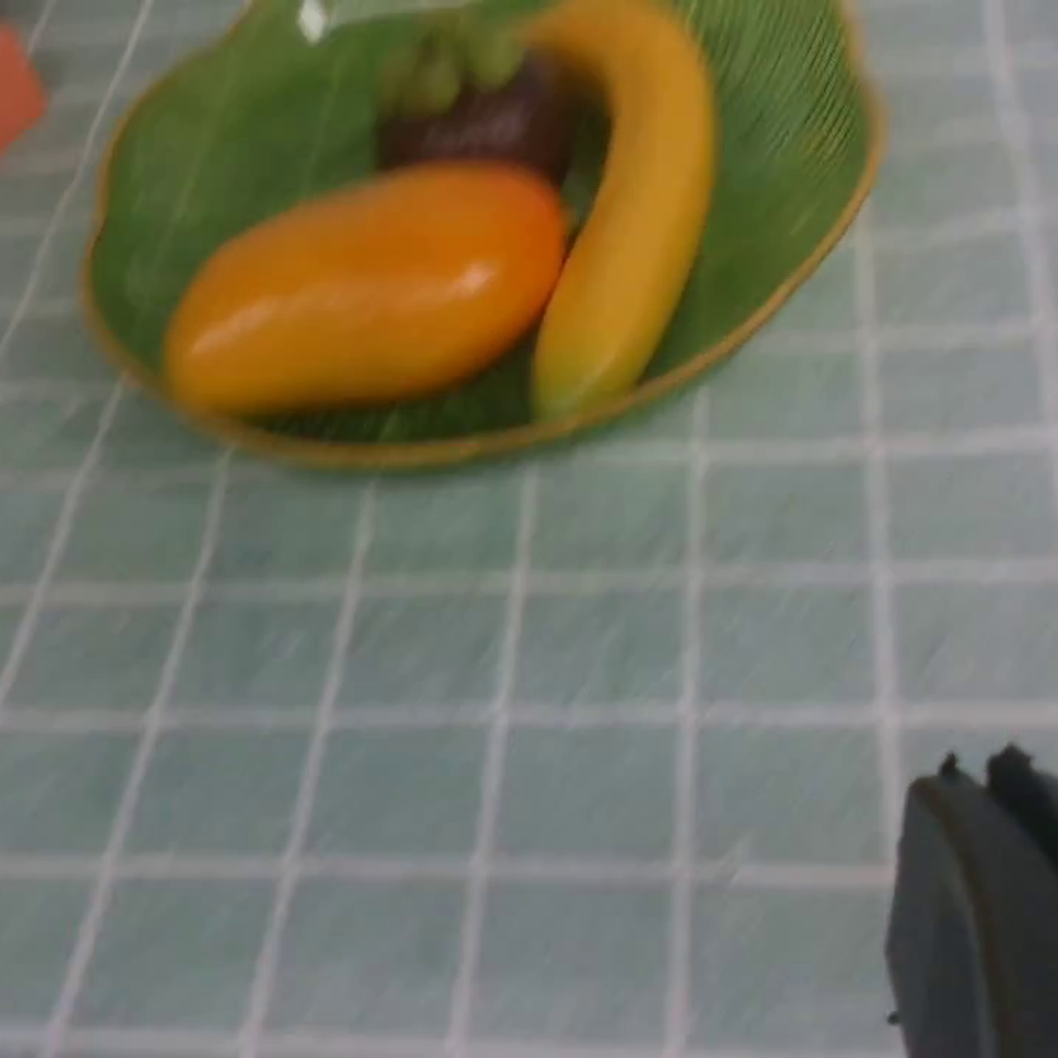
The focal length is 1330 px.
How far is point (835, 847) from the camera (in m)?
0.307
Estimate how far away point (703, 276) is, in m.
0.414
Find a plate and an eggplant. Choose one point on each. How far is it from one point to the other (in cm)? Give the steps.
Plate: pixel (243, 134), depth ~ 48.7 cm
Eggplant: pixel (472, 90), depth ~ 41.7 cm
Gap in the image plane ~ 8.3 cm
Depth gap = 48.7 - 41.7 = 7.0 cm
Total distance = sqrt(gap in the image plane**2 + depth gap**2) = sqrt(8.3**2 + 7.0**2) = 10.9 cm
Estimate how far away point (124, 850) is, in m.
0.342
